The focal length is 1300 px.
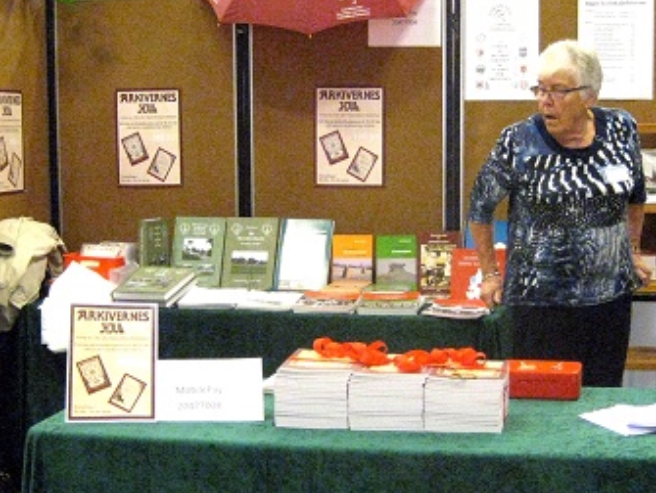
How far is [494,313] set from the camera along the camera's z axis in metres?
3.80

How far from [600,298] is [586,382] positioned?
0.26m

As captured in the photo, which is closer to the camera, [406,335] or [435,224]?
[406,335]

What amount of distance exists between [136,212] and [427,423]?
8.35 feet

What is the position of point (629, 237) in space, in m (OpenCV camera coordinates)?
(0.81, -0.02, 3.48)

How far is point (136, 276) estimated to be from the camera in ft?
13.8

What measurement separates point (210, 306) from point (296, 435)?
5.01 feet

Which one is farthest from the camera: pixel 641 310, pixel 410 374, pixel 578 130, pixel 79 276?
pixel 641 310

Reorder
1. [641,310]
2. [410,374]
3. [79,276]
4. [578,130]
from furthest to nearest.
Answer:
[641,310] > [79,276] > [578,130] > [410,374]

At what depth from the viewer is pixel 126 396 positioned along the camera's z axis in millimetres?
2632

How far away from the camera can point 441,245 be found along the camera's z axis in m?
4.34

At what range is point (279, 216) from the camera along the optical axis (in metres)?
4.70

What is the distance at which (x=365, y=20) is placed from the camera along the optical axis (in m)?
4.46

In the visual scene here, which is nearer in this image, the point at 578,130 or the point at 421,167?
the point at 578,130

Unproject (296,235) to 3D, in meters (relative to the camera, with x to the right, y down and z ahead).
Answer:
(-0.11, -0.04, 4.41)

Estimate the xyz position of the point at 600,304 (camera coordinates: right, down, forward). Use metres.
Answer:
(0.71, 0.15, 3.35)

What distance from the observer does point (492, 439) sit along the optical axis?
246 cm

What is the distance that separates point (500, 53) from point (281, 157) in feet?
2.83

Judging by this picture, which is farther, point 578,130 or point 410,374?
point 578,130

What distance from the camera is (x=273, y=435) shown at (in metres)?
2.52

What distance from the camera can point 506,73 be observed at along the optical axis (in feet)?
14.7

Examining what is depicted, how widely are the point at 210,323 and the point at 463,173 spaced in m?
1.12

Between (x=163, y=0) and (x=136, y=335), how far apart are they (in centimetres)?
235
